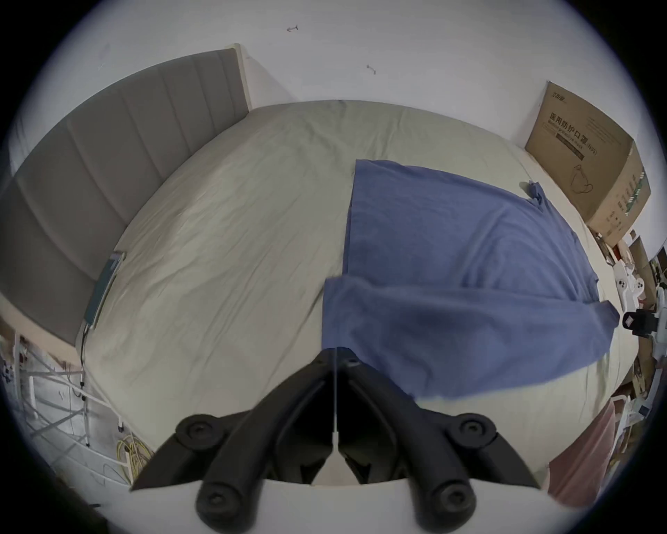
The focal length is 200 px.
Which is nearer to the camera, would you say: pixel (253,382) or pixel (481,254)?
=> Pixel (253,382).
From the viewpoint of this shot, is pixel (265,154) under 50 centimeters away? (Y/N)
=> Y.
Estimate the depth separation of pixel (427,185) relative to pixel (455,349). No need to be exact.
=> Roughly 14 centimeters.
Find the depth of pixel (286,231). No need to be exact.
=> Roughly 25 centimeters.
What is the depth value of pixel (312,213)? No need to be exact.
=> Roughly 26 centimeters.
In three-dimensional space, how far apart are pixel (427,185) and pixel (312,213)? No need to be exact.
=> Roughly 21 centimeters.
